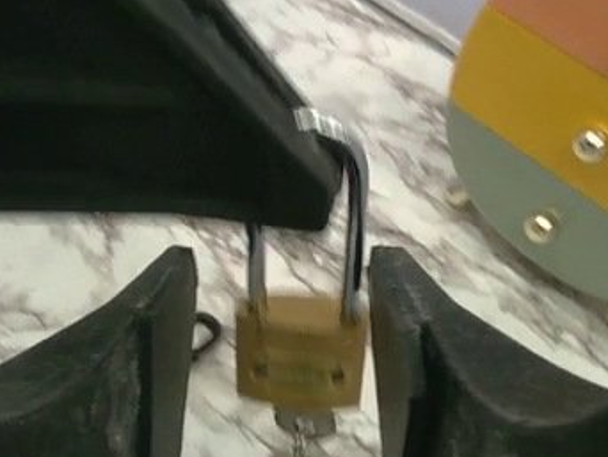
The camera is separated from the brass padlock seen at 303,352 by 0.16 meters.
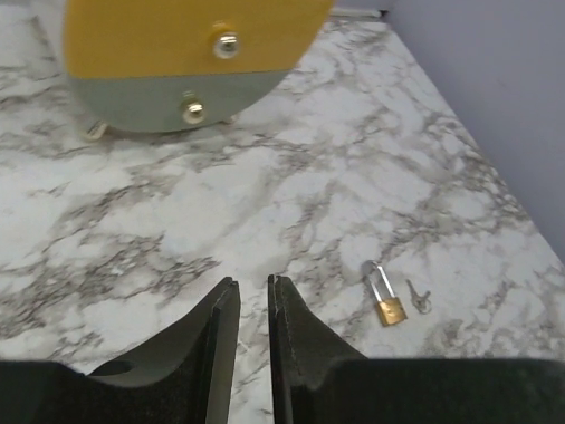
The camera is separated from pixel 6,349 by 0.29 meters.
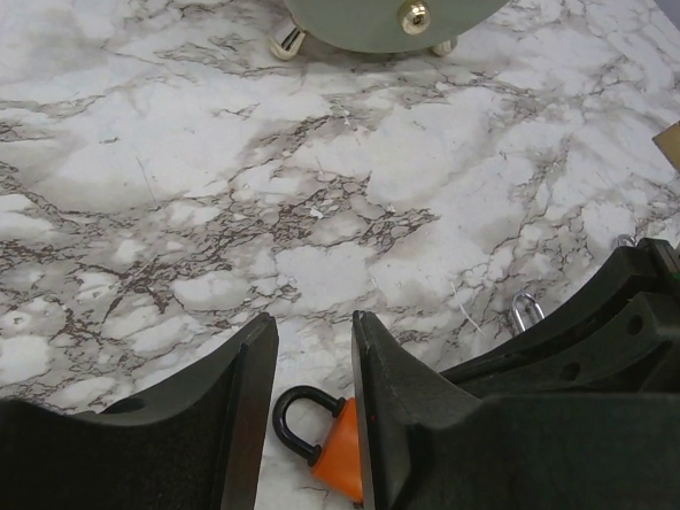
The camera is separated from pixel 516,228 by 0.34 meters.
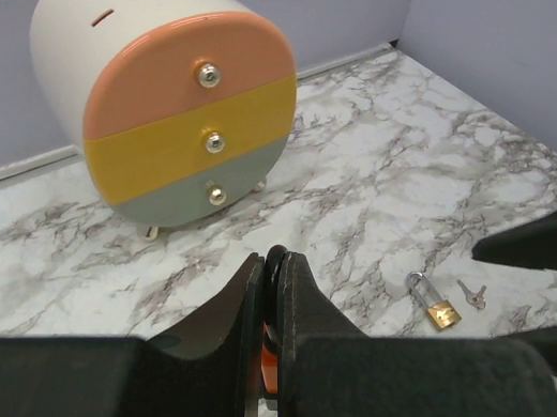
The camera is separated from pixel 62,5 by 0.39 meters.
